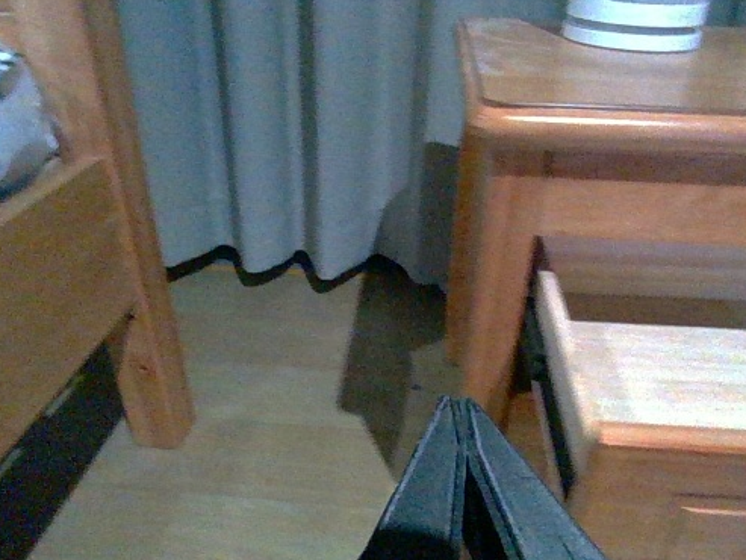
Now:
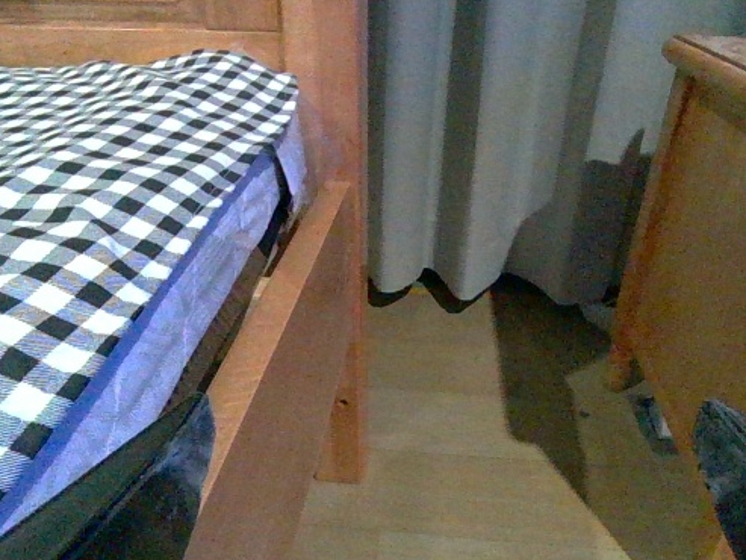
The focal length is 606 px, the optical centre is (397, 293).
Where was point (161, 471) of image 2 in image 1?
on the gripper
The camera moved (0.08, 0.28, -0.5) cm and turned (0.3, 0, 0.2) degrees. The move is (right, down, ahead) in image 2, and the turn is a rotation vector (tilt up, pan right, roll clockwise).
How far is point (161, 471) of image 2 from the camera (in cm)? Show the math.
In image 1: it moves with the camera, so can't triangulate
Depth by eye ≈ 8.3 cm
